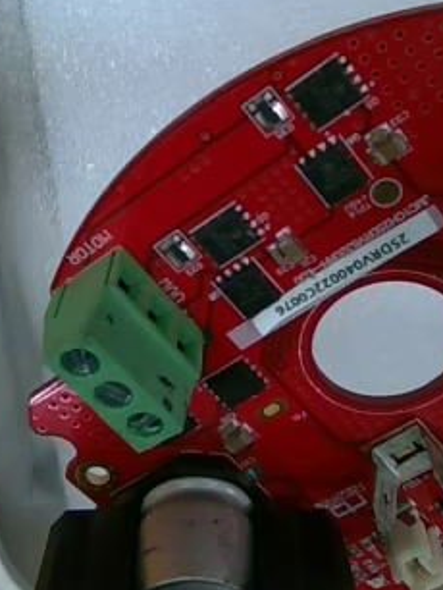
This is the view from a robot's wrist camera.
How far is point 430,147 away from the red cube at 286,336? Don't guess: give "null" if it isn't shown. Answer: null
Give the pixel coordinates of a round red circuit board. Don't guess: give "null" if it isn't shown. Answer: 334,157
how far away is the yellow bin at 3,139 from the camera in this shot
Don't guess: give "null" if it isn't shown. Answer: null
Find the distance between point 133,122 and the camera. Answer: Somewhere near 133 mm.
